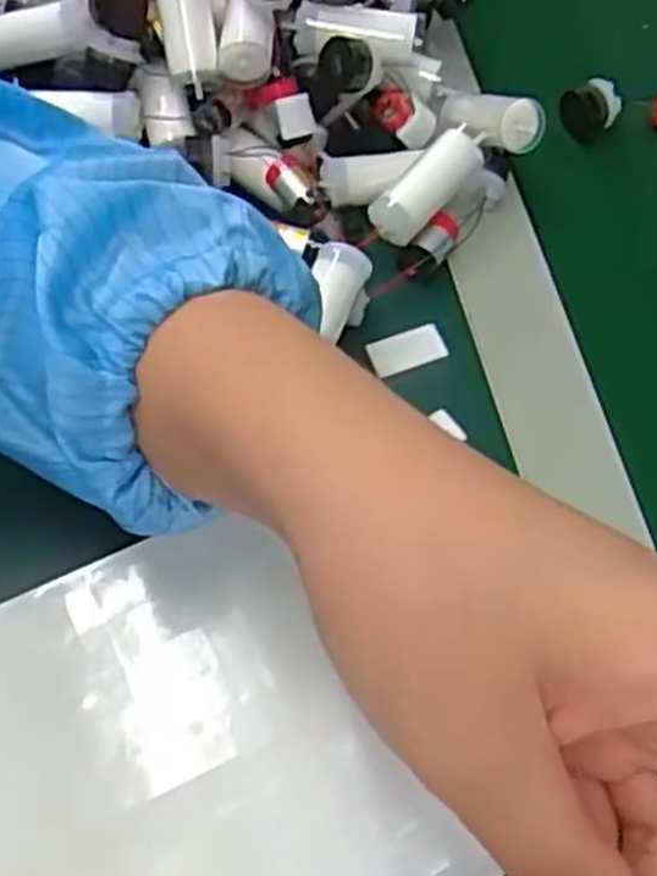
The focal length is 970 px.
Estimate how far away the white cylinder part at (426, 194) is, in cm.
38.4
